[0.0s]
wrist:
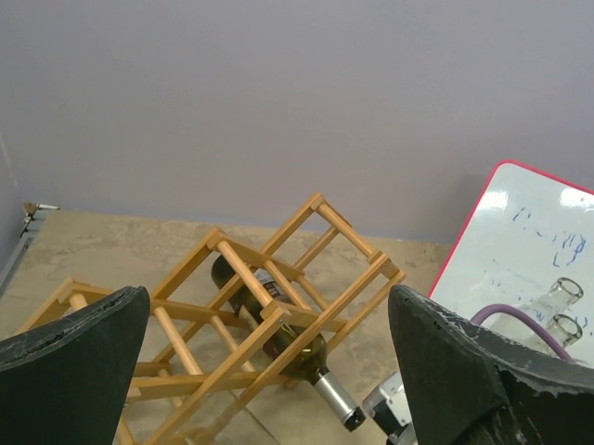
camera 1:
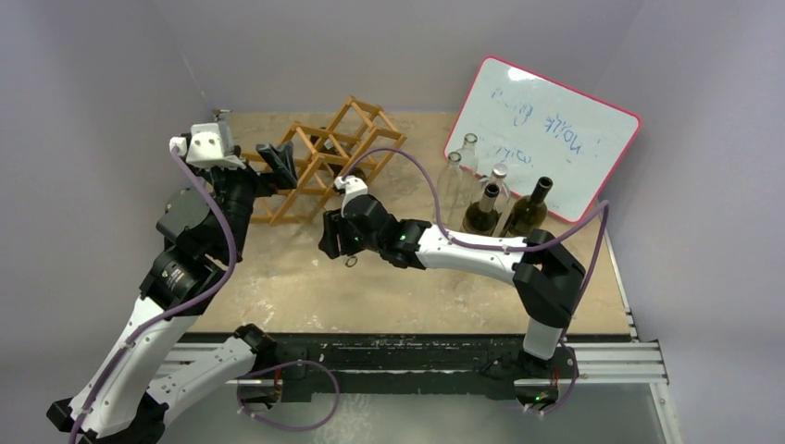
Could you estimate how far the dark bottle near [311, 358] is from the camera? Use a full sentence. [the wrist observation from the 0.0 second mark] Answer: Seen from the camera, the dark bottle near [311, 358] lies at a depth of 506 millimeters.
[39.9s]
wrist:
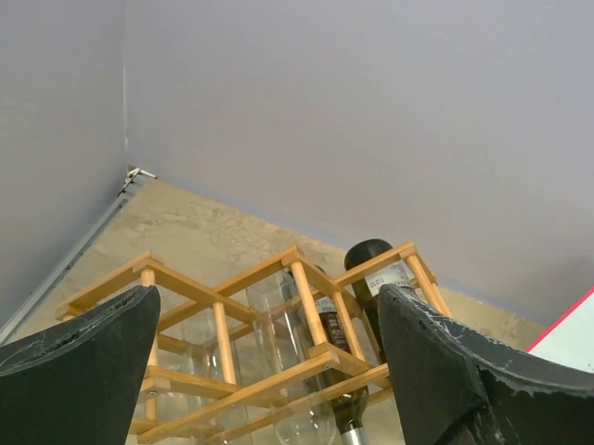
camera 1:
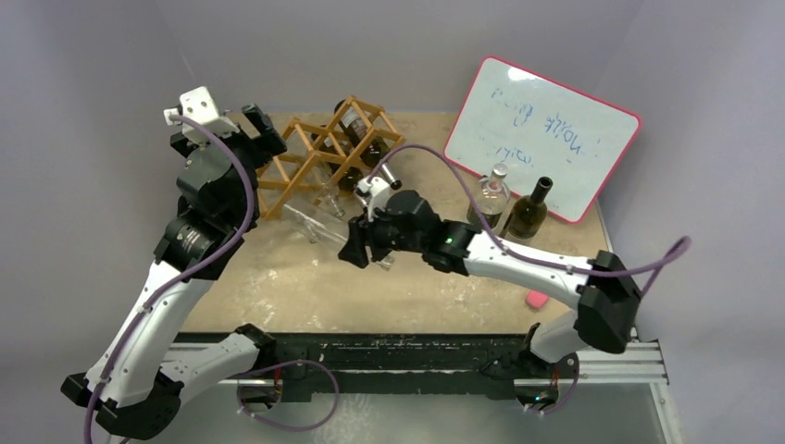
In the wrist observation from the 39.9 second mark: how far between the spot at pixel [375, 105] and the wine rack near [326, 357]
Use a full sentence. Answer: The direct distance between the spot at pixel [375, 105] and the wine rack near [326, 357] works out to 379 millimeters.
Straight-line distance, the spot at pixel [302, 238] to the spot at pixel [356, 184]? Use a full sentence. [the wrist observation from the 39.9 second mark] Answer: The real-world distance between the spot at pixel [302, 238] and the spot at pixel [356, 184] is approximately 163 millimeters.
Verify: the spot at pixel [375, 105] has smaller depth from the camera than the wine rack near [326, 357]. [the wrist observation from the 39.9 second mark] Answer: No.
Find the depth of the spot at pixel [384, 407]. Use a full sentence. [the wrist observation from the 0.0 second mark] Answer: The spot at pixel [384, 407] is at a depth of 271 millimeters.
